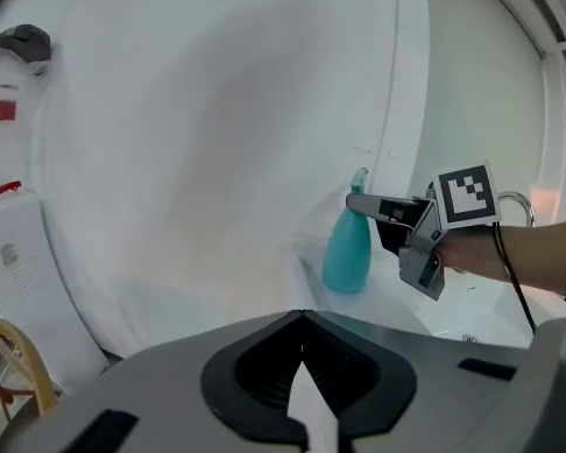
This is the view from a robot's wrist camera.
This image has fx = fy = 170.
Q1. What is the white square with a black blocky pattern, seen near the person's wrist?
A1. It is a fiducial marker, a printed tag that cameras can track.

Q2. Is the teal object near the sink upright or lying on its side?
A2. It is upright.

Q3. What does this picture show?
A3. A wide-angle gripper camera view shows a person's arm with a gripper device holding a teal spray bottle beside a white sink, against a large white surface.

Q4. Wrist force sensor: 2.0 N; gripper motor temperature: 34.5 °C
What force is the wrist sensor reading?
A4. The wrist force sensor reads 2.0 N.

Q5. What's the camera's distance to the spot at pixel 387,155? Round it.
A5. 0.31 m

